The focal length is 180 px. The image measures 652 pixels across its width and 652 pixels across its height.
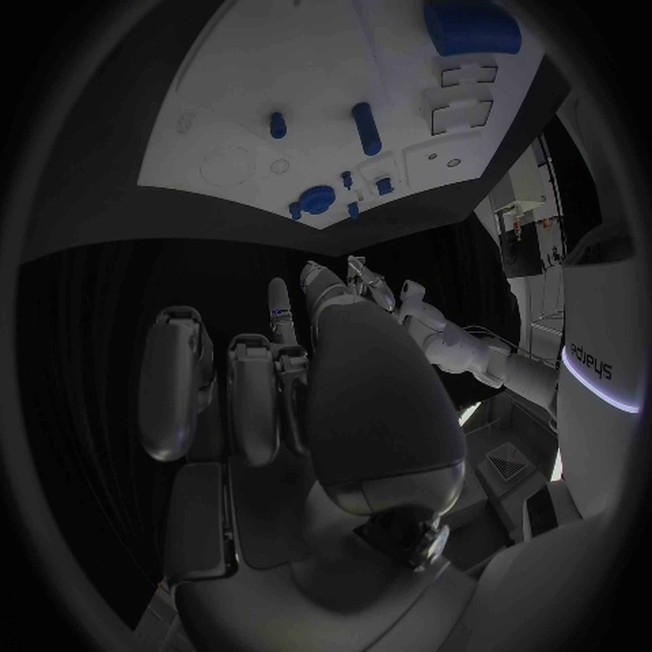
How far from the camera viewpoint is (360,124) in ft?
0.38

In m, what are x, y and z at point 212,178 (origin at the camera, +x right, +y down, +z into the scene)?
(-0.129, -0.139, 0.164)

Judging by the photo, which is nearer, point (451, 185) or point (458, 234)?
point (451, 185)

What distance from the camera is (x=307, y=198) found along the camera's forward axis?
26.0 cm

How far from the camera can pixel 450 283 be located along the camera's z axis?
1.03 m

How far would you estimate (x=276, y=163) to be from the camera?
0.593ft

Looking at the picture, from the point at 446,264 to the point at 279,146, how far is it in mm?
1244

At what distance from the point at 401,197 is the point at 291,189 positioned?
0.24 meters

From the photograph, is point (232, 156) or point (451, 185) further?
point (451, 185)

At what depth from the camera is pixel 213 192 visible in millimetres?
189

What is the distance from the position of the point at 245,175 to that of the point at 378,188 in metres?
0.20

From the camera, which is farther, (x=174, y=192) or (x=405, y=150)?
(x=405, y=150)

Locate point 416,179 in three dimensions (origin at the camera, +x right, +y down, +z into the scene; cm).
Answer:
(16.6, -20.6, 25.6)

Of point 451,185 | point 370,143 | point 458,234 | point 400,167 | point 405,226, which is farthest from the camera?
point 458,234

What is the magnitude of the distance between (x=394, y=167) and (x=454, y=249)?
1.13m

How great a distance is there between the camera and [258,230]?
35.6cm

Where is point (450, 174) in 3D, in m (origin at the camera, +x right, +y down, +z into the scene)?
(0.231, -0.218, 0.235)

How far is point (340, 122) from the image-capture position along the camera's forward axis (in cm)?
12.6

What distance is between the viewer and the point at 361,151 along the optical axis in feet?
0.62

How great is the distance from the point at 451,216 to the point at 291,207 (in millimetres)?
553

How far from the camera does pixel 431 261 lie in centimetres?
102.3

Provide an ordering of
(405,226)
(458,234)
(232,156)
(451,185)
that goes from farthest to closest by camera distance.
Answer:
(458,234) > (405,226) > (451,185) > (232,156)

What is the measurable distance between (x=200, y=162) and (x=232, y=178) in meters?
0.05
